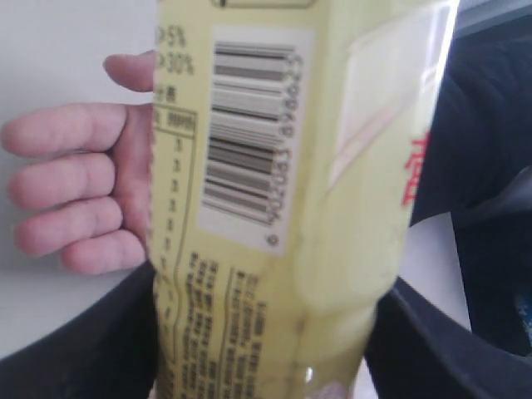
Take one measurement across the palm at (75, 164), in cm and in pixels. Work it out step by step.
True span ≈ 6.6 cm
Edge pixels: (73, 269), (77, 103)
Span in pixels = √((77 - 73)² + (269 - 103)²) = 166 px
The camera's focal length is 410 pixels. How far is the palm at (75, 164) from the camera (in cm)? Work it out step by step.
Depth = focal length · true span / span in pixels = 410 · 6.6 / 166 = 16.3 cm
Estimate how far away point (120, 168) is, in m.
0.188
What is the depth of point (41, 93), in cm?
21.6
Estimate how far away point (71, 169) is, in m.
0.162
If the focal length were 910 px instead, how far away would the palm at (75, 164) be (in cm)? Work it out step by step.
Depth = focal length · true span / span in pixels = 910 · 6.6 / 166 = 36.2 cm
